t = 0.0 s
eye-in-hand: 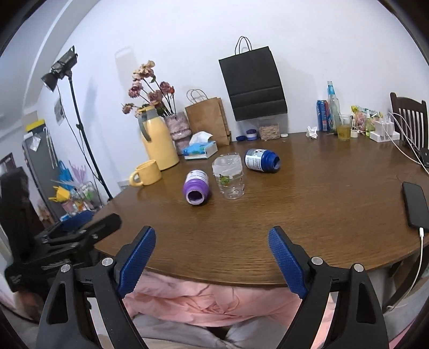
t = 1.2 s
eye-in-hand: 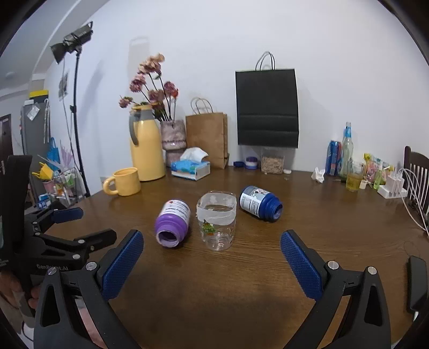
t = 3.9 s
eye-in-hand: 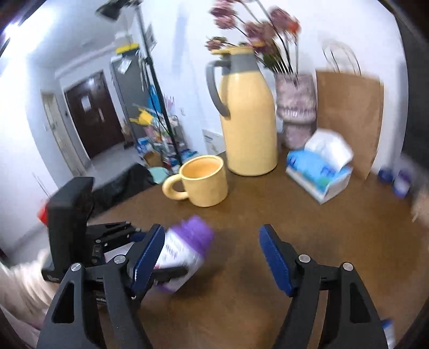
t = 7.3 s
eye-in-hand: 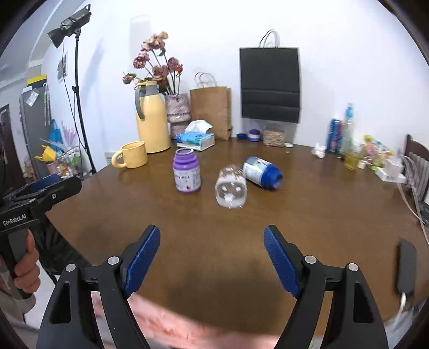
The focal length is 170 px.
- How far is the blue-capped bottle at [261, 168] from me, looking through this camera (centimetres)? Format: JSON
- {"value_cm": 37.8}
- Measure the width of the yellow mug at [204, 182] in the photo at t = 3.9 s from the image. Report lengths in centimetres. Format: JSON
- {"value_cm": 13.8}
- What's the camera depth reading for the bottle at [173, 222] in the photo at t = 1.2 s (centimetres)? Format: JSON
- {"value_cm": 27.7}
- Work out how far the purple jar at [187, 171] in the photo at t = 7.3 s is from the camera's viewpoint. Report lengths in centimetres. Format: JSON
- {"value_cm": 36.9}
